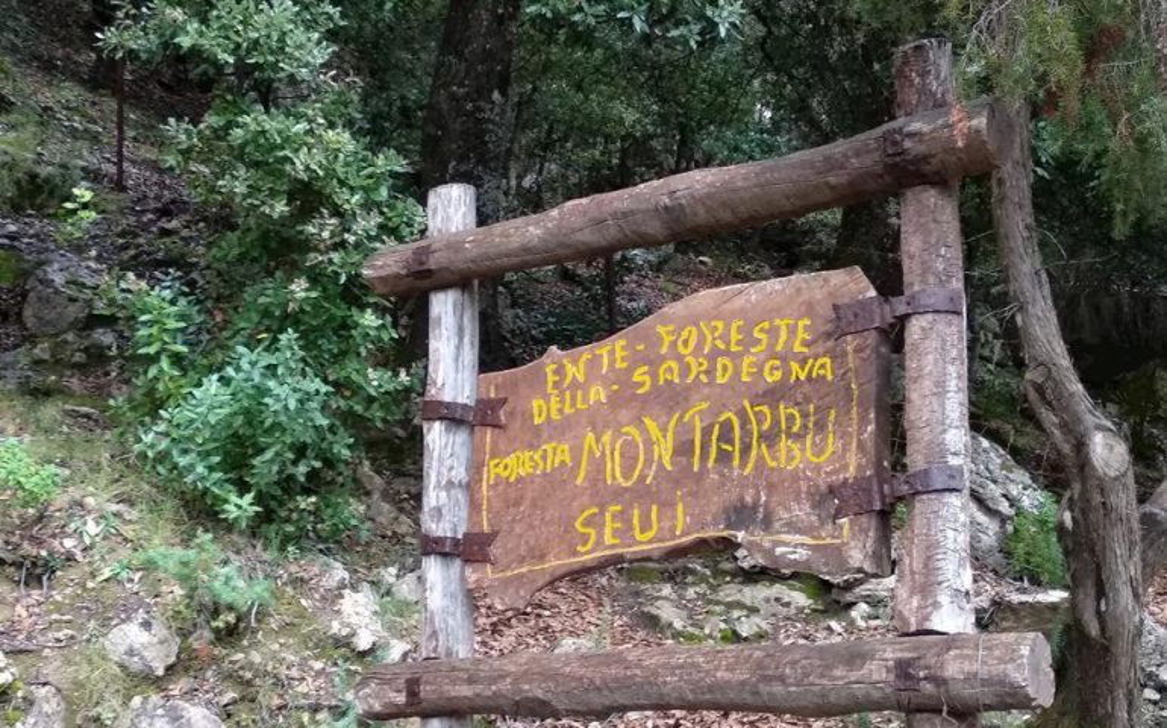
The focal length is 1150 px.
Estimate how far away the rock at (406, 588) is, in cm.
609.0
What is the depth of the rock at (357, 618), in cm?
554.7
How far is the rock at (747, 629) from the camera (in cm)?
665.6
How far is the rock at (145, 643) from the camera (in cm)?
483.2
